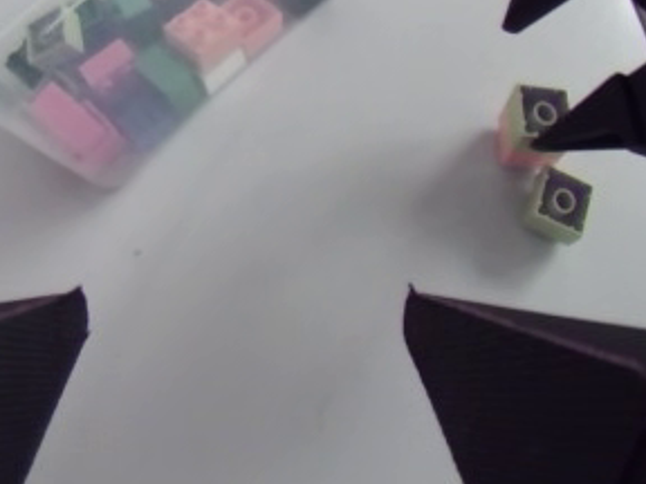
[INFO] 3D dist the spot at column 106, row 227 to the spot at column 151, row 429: 12 centimeters.
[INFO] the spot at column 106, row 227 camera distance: 27 centimeters.
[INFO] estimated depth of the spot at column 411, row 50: 30 centimeters.
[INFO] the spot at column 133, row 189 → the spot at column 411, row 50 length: 19 centimeters.
